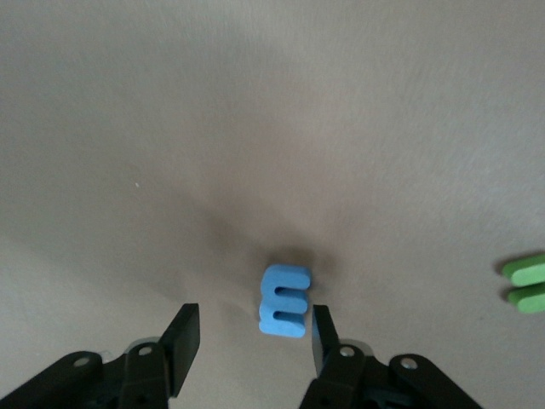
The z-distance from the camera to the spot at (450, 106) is 0.136 meters.
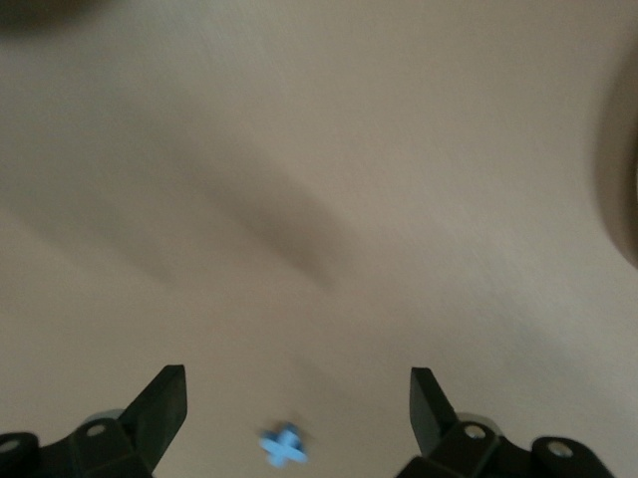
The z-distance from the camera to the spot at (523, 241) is 0.225 meters.
